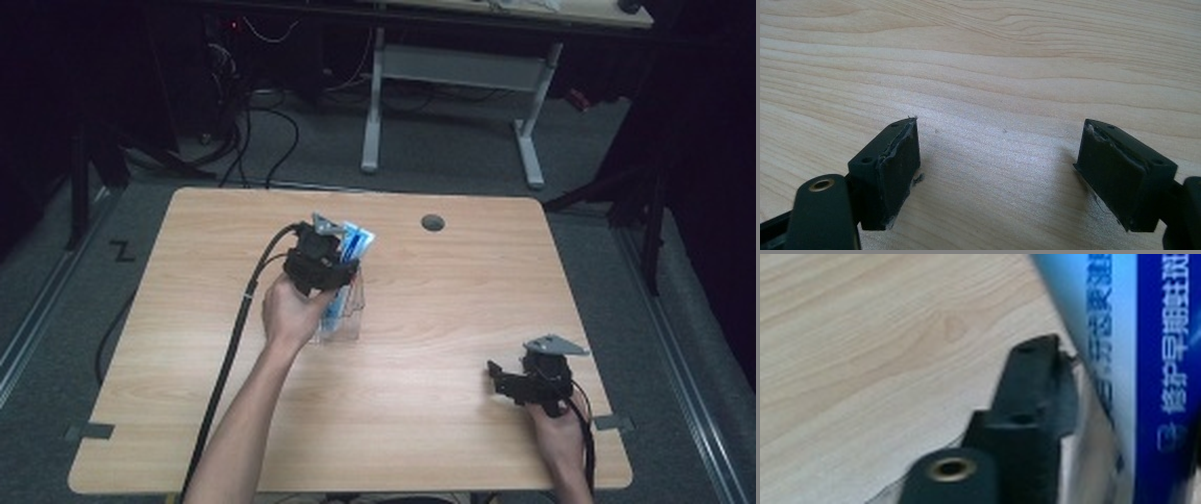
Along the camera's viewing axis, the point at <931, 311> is 277 millimeters out.
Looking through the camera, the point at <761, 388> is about 266 millimeters away.
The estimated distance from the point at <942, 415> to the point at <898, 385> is 26 millimeters.
